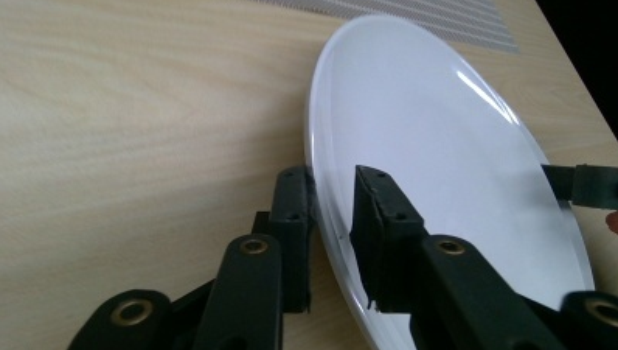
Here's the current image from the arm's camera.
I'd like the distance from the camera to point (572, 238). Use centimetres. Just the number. 21.9
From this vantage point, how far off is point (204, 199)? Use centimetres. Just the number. 12.8
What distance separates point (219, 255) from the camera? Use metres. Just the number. 0.123
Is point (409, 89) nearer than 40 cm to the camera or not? Yep
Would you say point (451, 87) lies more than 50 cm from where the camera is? Nope
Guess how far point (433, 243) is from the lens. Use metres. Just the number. 0.070
